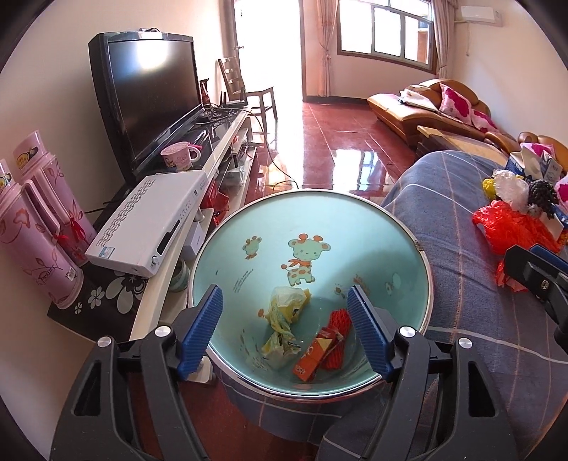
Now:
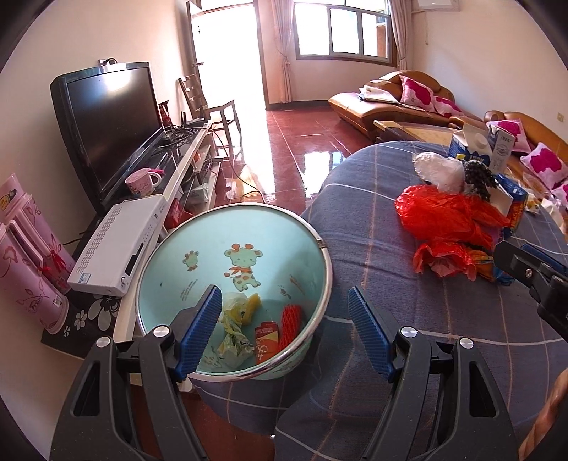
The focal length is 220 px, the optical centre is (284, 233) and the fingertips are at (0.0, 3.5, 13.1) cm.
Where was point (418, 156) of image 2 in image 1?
[497, 172]
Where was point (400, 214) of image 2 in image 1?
[487, 227]
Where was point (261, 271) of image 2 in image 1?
[321, 266]
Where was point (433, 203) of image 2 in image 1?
[512, 221]
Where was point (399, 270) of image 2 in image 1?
[485, 282]
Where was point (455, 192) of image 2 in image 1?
[523, 212]
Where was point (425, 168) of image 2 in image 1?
[504, 185]
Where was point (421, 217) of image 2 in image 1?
[506, 233]
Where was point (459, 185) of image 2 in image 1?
[524, 206]
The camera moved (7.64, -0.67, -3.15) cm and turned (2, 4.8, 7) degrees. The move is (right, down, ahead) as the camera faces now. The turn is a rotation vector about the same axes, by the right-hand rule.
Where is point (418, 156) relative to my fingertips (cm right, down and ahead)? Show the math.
Same point in image 1: (497, 172)
Lens distortion: too large to triangulate
Depth ≈ 21.6 cm
Right of the camera ≈ 16.0 cm
Down from the camera ≈ -9.1 cm
Offset = (right, down, depth) - fingertips = (16.0, -9.1, 21.6) - (0.0, 3.5, 13.1) = (16.0, -12.6, 8.5) cm
Between the fingers? no
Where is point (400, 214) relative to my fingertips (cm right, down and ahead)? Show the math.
Same point in image 1: (487, 227)
Lens distortion: too large to triangulate
Depth ≈ 20.1 cm
Right of the camera ≈ 11.8 cm
Down from the camera ≈ -1.9 cm
Offset = (right, down, depth) - fingertips = (11.8, -1.9, 20.1) - (0.0, 3.5, 13.1) = (11.8, -5.4, 7.0) cm
Between the fingers? no
